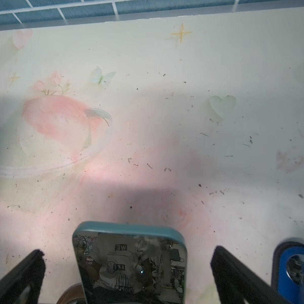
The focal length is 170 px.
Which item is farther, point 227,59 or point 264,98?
point 227,59

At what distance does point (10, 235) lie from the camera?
0.769 ft

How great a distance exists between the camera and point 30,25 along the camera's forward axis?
37.8 cm

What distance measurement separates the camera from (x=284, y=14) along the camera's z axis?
29.4 centimetres

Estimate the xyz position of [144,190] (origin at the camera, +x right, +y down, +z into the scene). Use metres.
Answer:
(-0.012, 0.051, 0.238)

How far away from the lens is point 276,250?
210 mm

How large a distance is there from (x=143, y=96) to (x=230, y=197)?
0.181m

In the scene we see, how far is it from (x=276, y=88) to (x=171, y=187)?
0.613ft

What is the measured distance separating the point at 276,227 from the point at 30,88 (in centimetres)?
43.5

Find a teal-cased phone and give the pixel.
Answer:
[131, 262]

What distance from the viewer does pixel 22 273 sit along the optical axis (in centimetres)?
6.6

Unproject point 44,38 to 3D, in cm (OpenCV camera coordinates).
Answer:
(-22.4, -22.2, 33.6)

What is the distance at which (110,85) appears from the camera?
29.0 cm

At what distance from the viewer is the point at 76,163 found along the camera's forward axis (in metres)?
0.258

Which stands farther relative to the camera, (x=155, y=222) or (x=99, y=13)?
(x=99, y=13)

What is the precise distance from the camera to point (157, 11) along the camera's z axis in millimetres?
339

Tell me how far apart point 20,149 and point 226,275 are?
13.13 inches

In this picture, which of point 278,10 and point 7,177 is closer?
point 7,177
